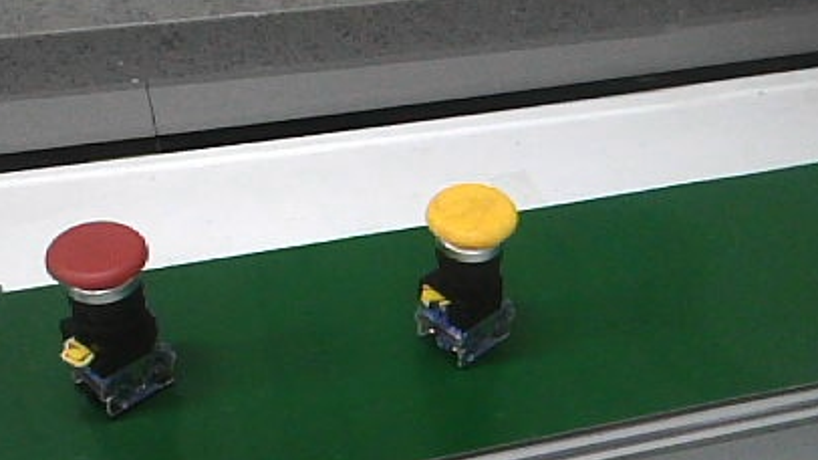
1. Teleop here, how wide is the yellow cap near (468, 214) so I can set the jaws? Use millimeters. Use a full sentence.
Measured across, the yellow cap near (468, 214) comes to 37 millimeters.
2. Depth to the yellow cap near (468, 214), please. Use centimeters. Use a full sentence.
The yellow cap near (468, 214) is at a depth of 40.8 centimeters.
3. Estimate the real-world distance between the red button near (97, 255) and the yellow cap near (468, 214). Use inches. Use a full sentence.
In the real scene, the red button near (97, 255) and the yellow cap near (468, 214) are separated by 5.8 inches, point to point.
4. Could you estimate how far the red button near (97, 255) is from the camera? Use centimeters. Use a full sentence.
The depth of the red button near (97, 255) is 37.9 centimeters.
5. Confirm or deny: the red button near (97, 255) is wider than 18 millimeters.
Yep.
